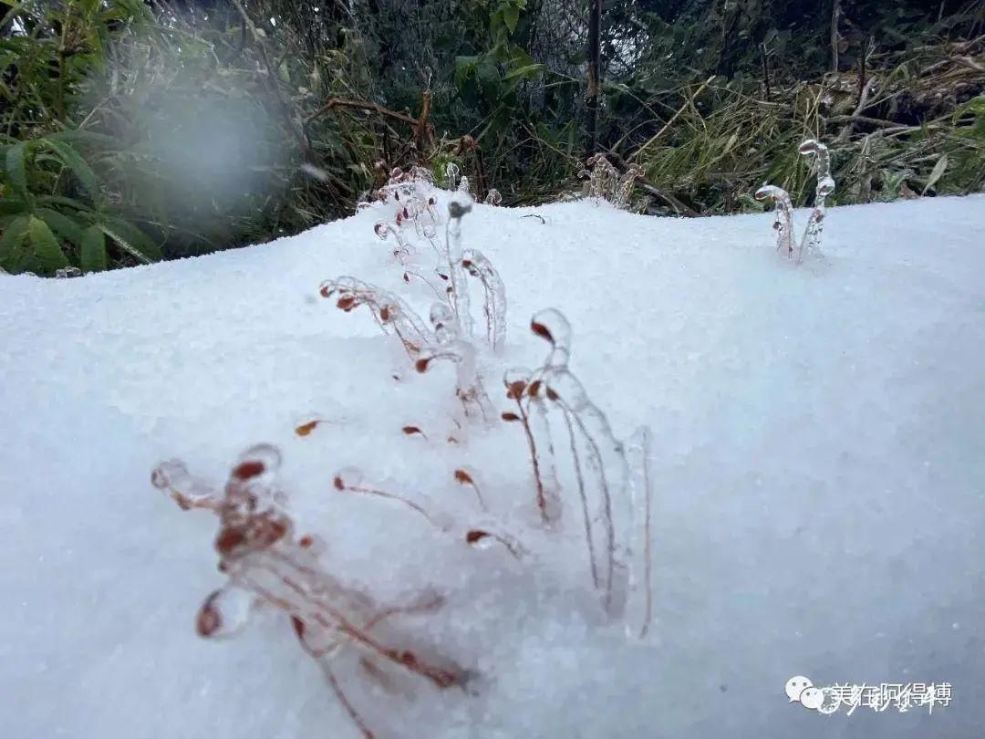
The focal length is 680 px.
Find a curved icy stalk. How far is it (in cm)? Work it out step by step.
Pixel: (639, 536)
Edge pixels: (639, 637), (641, 426)
Size in pixels = √((641 − 639)² + (637 − 426)²) = 211 px
Actual size ≈ 1.8 cm
Distance = focal length × actual size / size in pixels = 680 × 1.8 / 211 = 5.8 cm
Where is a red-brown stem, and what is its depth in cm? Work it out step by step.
Pixel: (534, 463)
Edge pixels: (519, 398), (546, 521)
Size in pixels = √((546 − 519)² + (521 − 398)²) = 126 px
Actual size ≈ 1.1 cm
Distance = focal length × actual size / size in pixels = 680 × 1.1 / 126 = 5.9 cm
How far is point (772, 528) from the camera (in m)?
0.061
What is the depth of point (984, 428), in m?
0.070
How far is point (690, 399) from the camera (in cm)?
7.7
